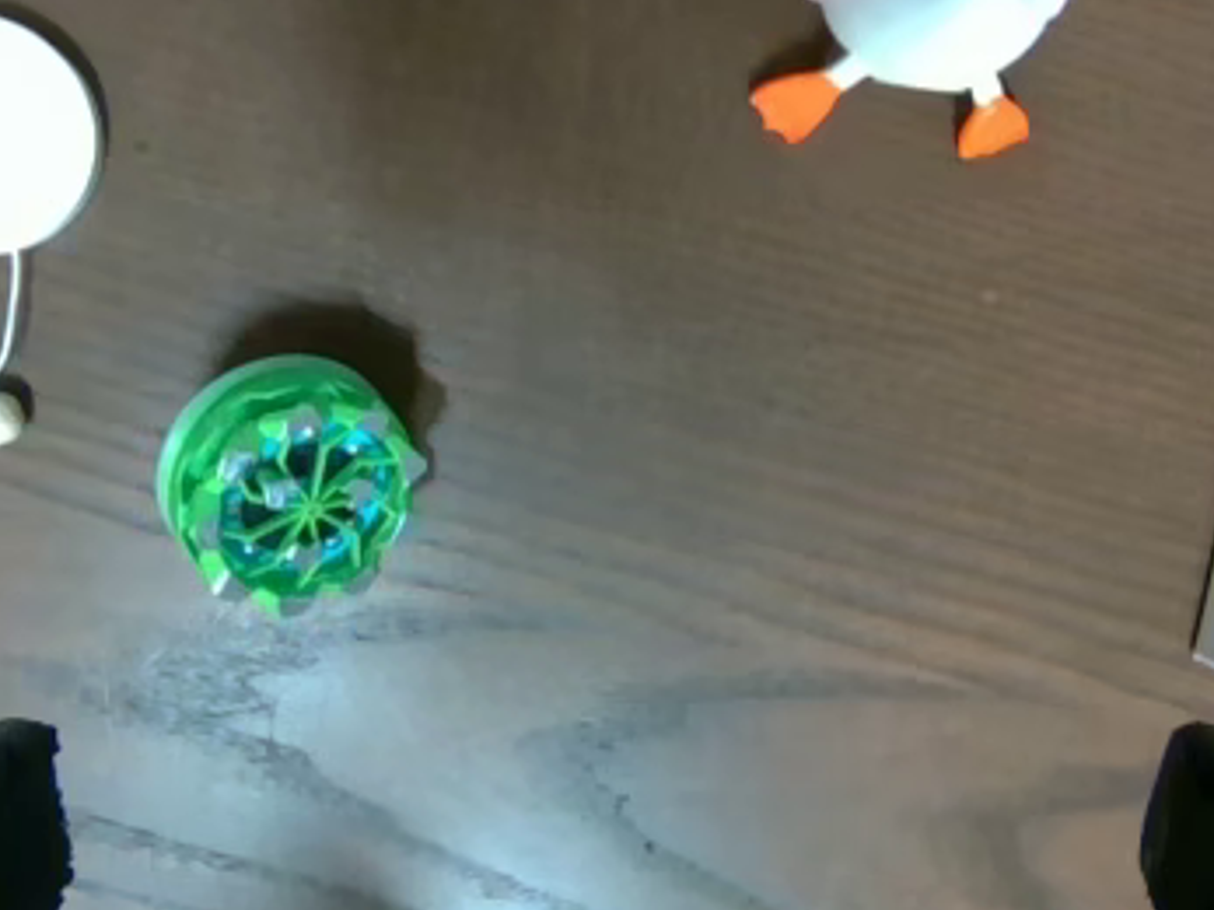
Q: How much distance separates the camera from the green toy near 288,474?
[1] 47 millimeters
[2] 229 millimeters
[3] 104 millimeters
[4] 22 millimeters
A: 2
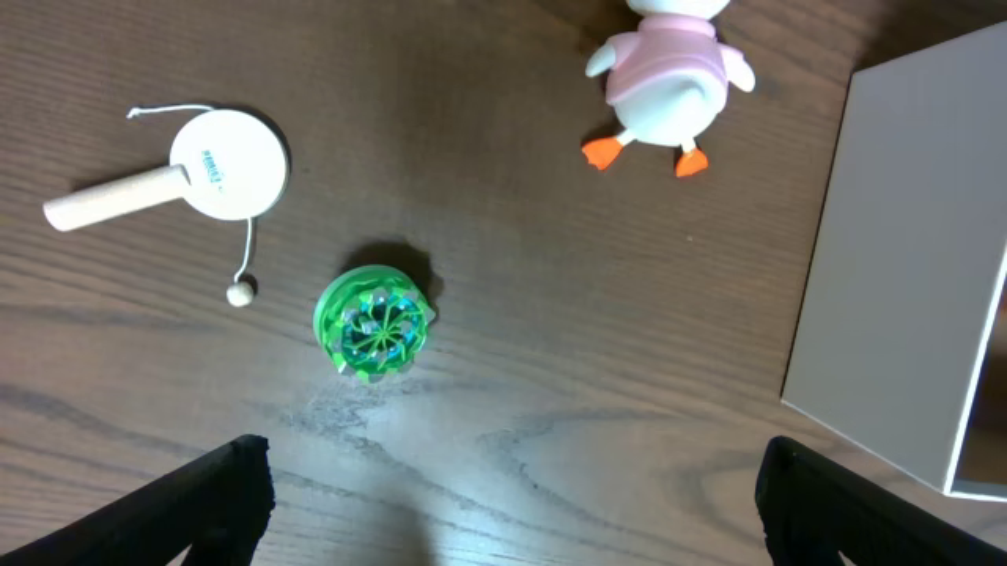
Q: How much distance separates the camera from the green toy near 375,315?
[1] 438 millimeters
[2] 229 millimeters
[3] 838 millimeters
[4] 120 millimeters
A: 2
